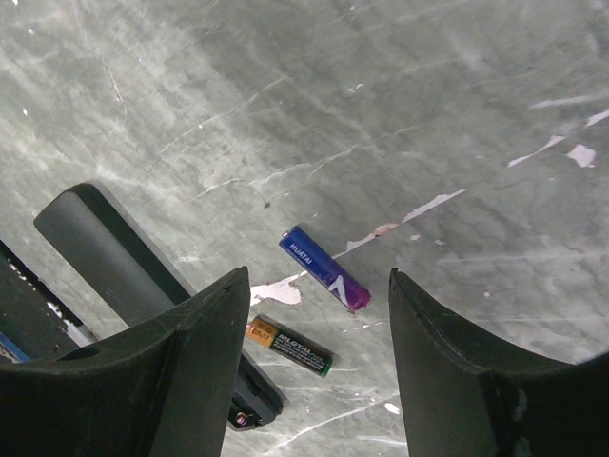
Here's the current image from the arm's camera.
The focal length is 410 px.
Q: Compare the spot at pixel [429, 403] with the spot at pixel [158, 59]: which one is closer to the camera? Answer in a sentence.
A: The spot at pixel [429, 403] is in front.
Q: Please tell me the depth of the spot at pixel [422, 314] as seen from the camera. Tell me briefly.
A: 97 millimeters or so.
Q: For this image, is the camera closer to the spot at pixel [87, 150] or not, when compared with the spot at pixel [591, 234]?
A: no
